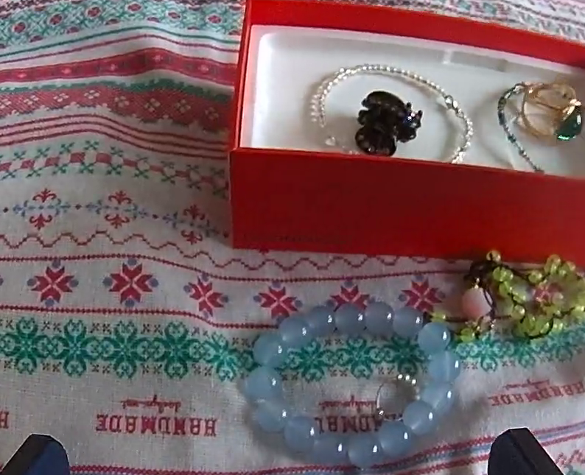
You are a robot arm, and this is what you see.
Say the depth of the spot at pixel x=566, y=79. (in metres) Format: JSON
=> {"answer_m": 0.231}
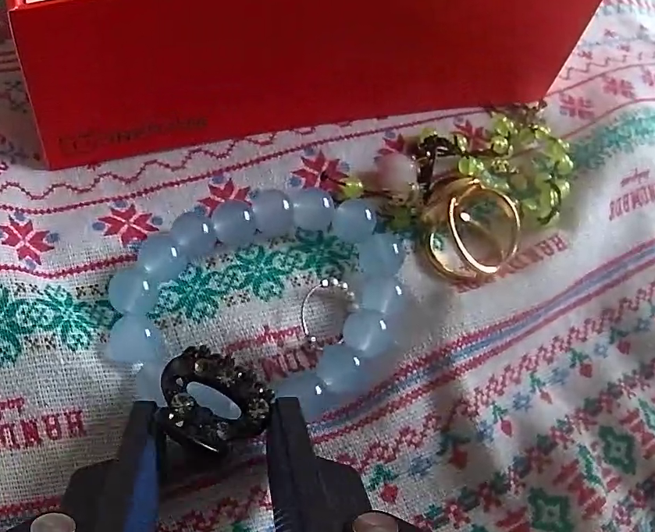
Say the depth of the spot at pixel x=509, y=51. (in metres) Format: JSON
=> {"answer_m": 0.172}
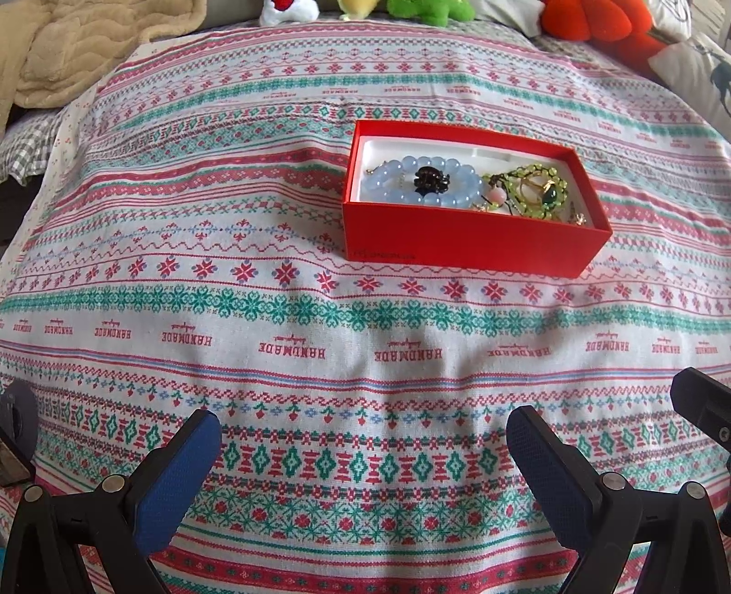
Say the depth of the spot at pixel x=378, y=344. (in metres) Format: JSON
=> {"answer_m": 0.204}
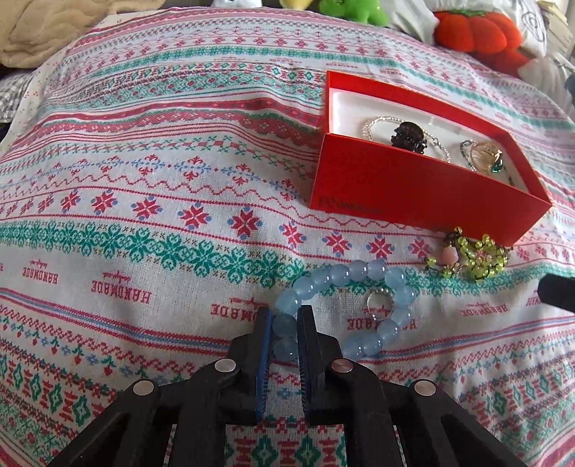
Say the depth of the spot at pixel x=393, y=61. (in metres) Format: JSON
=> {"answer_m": 0.284}
